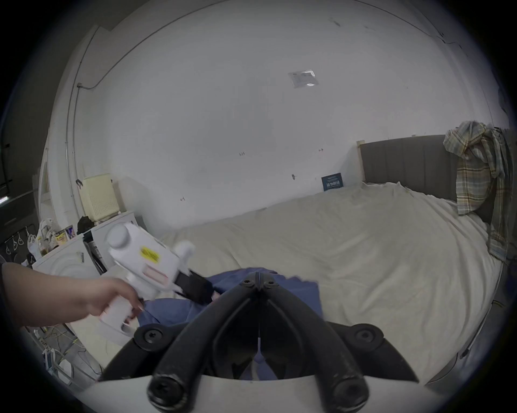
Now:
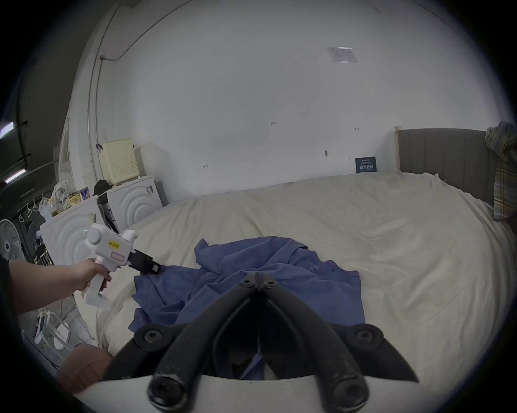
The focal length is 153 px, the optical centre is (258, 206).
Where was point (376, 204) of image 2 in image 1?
[338, 223]
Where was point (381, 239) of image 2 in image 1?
[339, 258]
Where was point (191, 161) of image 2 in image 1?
[169, 195]
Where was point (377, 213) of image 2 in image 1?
[338, 232]
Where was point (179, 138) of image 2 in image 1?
[155, 173]
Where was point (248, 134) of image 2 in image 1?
[219, 166]
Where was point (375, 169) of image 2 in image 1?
[341, 185]
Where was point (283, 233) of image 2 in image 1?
[256, 262]
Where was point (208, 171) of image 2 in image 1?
[185, 204]
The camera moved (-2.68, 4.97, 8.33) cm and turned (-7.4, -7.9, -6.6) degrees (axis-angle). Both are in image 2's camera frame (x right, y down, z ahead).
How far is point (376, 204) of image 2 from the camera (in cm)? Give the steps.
Same point in image 1: (338, 223)
Lens distortion: too large to triangulate
Depth by eye ≈ 44.5 cm
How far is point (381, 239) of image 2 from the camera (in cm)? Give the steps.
Same point in image 1: (339, 258)
Lens distortion: too large to triangulate
Depth by eye ≈ 28.7 cm
